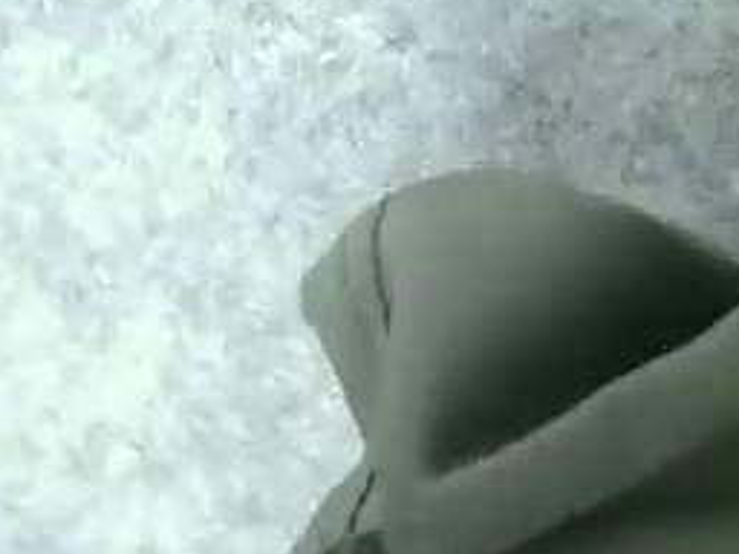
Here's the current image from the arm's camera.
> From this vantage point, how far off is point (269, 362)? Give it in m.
0.245 m
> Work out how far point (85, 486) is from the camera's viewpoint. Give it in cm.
25.9 cm
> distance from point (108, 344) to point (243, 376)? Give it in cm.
3.1 cm
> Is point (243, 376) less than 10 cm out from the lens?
no
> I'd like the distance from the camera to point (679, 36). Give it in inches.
8.6 in
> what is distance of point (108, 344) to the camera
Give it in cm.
26.0 cm
